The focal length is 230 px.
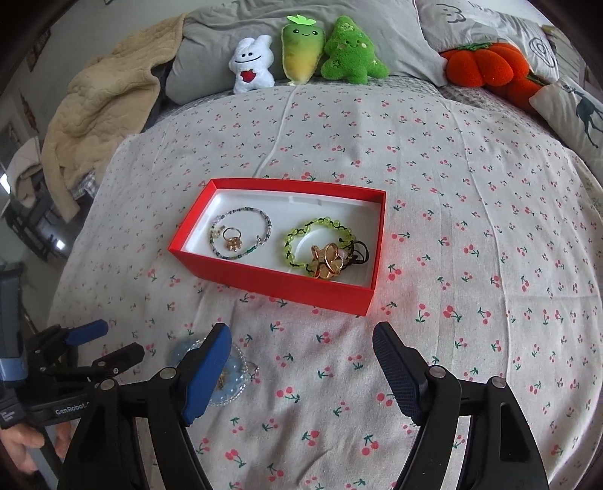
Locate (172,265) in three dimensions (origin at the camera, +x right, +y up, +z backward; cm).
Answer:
(-15.1, -0.1, -23.8)

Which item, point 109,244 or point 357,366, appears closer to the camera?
point 357,366

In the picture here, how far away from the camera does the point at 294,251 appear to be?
189mm

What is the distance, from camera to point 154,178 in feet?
1.171

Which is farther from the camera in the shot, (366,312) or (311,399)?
(366,312)

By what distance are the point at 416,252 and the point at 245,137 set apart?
0.320 m

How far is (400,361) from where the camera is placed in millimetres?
78

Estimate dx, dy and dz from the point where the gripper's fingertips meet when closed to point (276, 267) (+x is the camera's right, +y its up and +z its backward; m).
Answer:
(-0.022, 0.035, -0.054)

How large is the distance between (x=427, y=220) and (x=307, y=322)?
160 millimetres

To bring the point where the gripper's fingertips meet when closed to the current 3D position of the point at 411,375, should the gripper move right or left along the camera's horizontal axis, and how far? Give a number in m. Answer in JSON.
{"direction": "right", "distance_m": 0.038}

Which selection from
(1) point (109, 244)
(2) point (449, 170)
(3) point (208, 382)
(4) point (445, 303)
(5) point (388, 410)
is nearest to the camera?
(3) point (208, 382)

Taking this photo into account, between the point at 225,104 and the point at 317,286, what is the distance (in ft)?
1.429

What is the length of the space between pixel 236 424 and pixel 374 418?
10.9 centimetres

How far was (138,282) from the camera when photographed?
0.232 metres

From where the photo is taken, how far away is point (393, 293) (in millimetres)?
190

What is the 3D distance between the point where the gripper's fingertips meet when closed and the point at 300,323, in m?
0.062

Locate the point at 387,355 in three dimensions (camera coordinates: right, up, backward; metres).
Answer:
(0.037, -0.040, -0.091)

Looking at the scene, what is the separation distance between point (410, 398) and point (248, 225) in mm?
189

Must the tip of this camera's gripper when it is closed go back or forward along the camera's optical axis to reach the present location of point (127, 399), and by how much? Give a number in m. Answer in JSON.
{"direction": "back", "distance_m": 0.075}

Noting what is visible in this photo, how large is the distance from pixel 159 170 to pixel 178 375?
0.461m

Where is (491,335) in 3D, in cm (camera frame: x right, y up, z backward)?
(16.5, -6.2, -14.6)

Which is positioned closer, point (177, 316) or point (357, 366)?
point (357, 366)

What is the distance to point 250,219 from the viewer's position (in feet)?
0.700

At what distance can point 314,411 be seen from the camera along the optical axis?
152 mm

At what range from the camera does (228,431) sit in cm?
14.8

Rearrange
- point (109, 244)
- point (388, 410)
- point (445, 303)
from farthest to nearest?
point (109, 244) > point (445, 303) > point (388, 410)

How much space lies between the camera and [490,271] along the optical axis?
0.580ft
